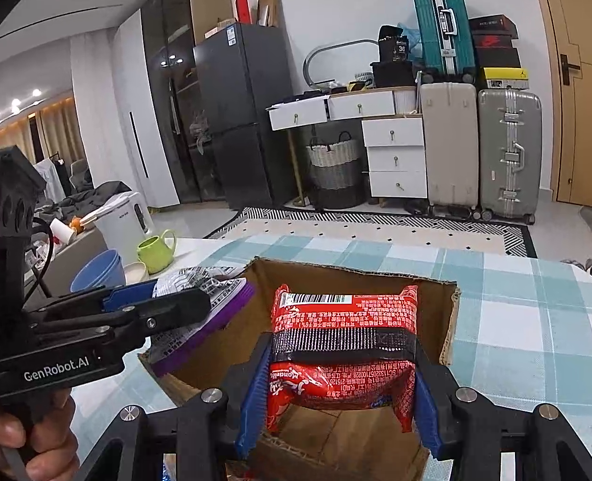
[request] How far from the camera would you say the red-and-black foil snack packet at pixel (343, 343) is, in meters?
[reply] 0.100 meters
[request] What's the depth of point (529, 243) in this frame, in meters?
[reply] 1.188 meters
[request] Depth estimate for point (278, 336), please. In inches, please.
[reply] 4.2 inches
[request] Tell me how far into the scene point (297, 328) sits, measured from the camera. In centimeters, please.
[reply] 10.7 centimeters
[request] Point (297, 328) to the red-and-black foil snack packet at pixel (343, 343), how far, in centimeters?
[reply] 1.9 centimeters
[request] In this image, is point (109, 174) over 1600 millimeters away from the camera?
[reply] Yes
